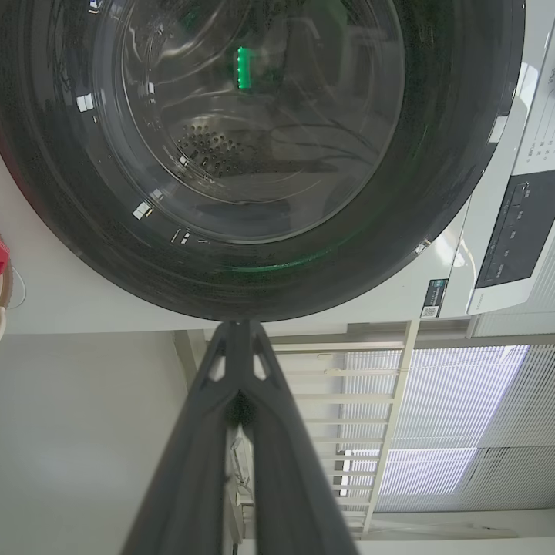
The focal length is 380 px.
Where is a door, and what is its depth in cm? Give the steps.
Pixel: (53, 193)
Edge pixels: (4, 160), (487, 160)
Apparent span = 487 - 4 = 483 px
Real span: about 45.6 cm
Distance = focal length * real span / apparent span = 380 * 45.6 / 483 = 35.9 cm
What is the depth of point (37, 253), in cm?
47.9
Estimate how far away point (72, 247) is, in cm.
40.3
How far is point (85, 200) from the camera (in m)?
0.39
